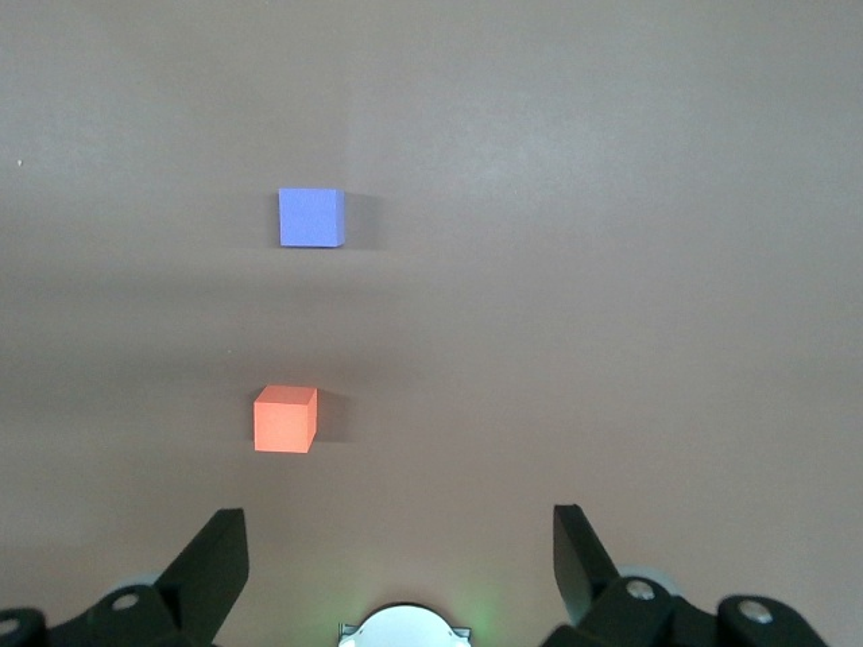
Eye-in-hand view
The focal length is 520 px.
To be placed on the orange block at pixel (x=286, y=410), does the blue block at pixel (x=310, y=212) have to go down or up in the frame?
down
is the orange block at pixel (x=286, y=410) too wide for a gripper opening of 100 millimetres?
no
Would the blue block at pixel (x=310, y=212) turn out too wide for fingers spreading to 50 millimetres?
yes
